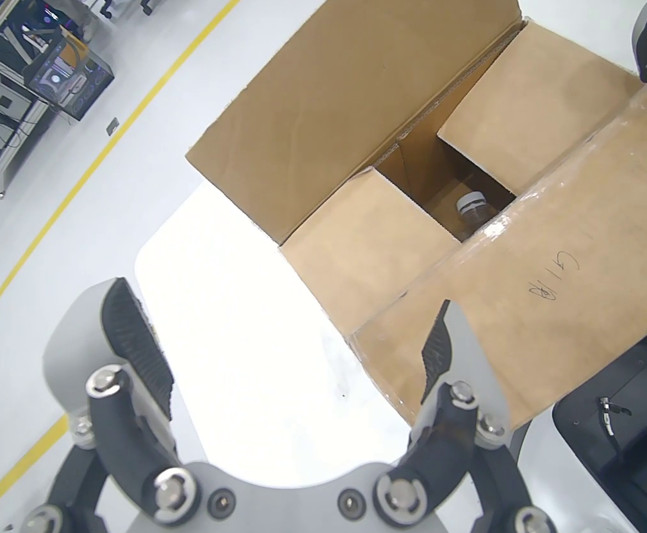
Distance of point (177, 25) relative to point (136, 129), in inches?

32.5

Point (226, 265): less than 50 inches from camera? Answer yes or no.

Yes.

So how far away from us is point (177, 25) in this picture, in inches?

81.4

